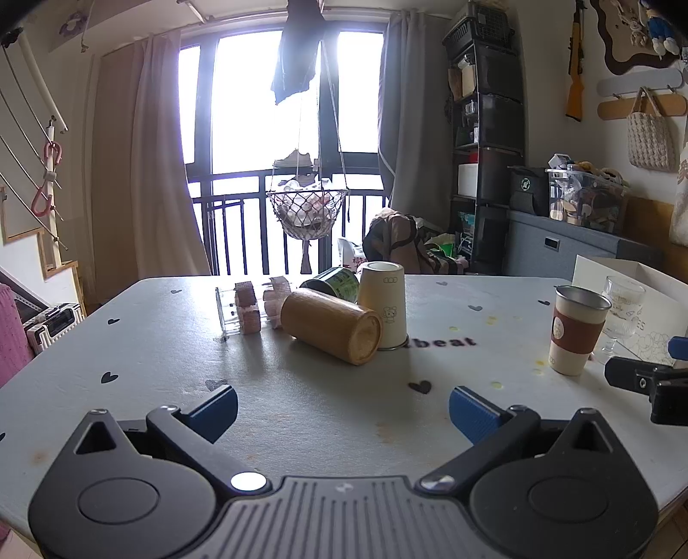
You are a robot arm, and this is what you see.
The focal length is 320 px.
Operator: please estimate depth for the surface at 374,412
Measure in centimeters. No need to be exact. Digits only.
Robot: 30
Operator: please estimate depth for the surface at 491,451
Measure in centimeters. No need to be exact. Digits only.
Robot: 7
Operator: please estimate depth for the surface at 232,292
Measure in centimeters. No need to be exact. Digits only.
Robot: 42
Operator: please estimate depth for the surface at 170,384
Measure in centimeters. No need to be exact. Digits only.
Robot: 33
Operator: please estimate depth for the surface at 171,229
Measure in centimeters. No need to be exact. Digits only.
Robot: 186
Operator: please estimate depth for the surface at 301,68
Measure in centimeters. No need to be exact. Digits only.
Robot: 103
